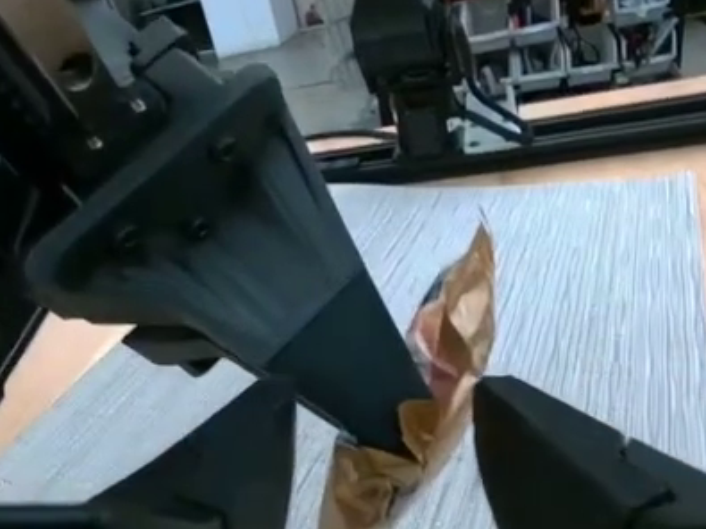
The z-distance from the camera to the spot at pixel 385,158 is 57.4 cm.
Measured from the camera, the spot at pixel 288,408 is 8.8 cm away.
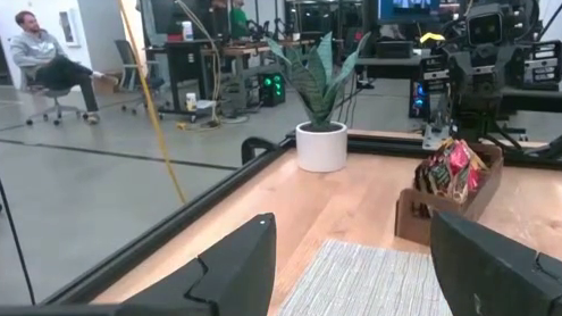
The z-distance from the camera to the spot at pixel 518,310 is 6.2 cm.
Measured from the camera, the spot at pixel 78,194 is 278.5 cm away.
